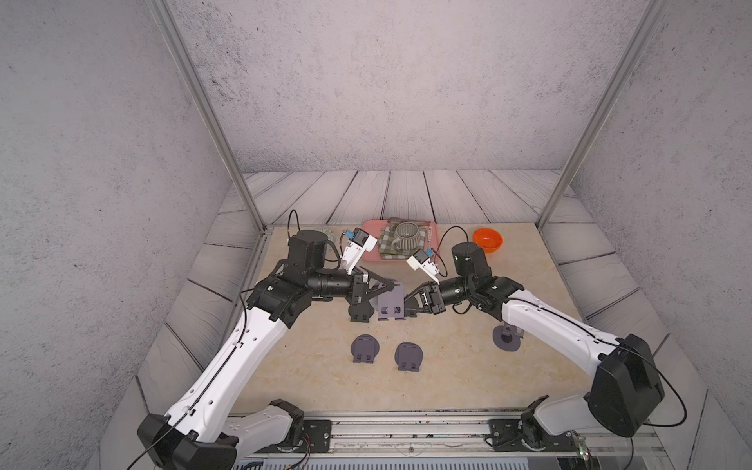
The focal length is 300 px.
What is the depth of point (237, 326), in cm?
45.4
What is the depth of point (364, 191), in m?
1.142
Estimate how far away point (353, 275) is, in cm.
55.4
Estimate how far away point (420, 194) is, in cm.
116.1
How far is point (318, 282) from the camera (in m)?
0.555
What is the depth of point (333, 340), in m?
0.918
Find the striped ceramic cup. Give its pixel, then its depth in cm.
(407, 239), 108.1 cm
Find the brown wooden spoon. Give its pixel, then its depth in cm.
(395, 220), 124.0 cm
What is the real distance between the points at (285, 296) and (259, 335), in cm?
6.9
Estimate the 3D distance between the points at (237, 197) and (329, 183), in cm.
35.2
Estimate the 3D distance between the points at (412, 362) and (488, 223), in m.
0.700
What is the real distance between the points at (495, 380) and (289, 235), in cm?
70.6
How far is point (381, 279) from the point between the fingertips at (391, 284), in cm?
3.2
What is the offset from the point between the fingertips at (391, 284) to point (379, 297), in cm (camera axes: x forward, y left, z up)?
-0.4, 2.7, -2.8
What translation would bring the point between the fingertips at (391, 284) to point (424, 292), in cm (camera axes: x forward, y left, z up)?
2.7, -7.4, -2.1
